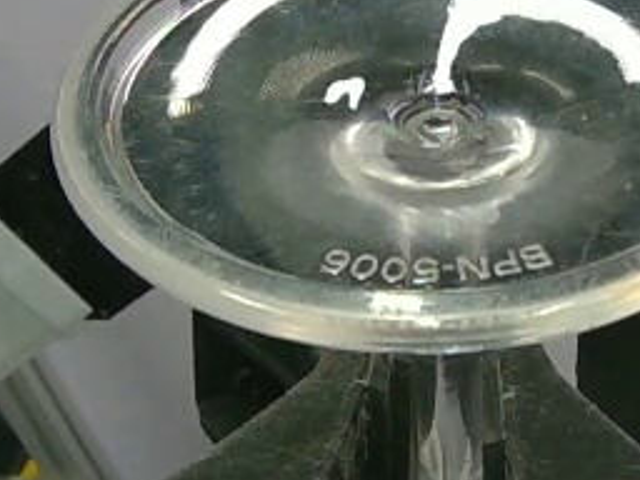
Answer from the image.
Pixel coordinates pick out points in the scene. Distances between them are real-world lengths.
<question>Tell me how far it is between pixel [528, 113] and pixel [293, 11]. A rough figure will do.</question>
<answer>Straight line: 4 cm.</answer>
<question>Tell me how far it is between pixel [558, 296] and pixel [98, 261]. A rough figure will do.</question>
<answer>Straight line: 23 cm.</answer>
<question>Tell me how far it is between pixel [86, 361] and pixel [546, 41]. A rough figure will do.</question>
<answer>Straight line: 65 cm.</answer>
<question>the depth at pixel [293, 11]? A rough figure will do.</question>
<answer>The depth is 15 cm.</answer>
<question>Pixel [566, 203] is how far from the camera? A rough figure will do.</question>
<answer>Estimated at 12 cm.</answer>
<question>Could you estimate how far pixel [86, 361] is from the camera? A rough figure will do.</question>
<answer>Somewhere near 74 cm.</answer>
